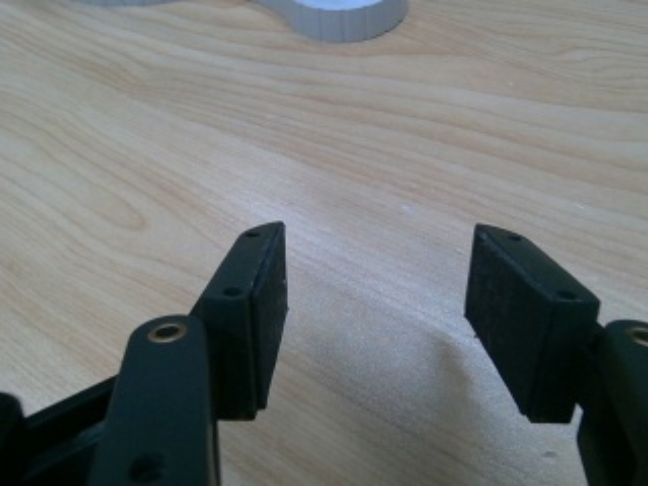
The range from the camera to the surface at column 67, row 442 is 6.2 centimetres.
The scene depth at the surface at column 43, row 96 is 19.1 centimetres.
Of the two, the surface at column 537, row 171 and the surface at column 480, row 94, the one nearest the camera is the surface at column 537, row 171.
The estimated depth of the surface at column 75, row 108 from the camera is 18.4 centimetres.
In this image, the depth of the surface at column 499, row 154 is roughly 15.2 centimetres.
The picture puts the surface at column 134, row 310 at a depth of 13.0 centimetres.
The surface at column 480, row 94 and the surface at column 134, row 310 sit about 14.6 centimetres from each other.
